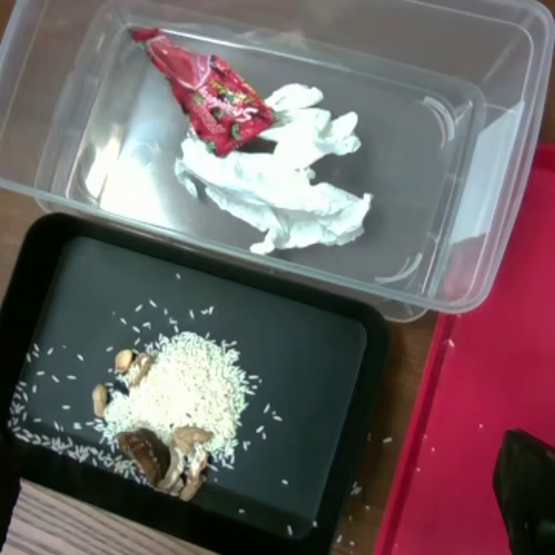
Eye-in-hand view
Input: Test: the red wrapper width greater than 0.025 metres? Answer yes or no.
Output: yes
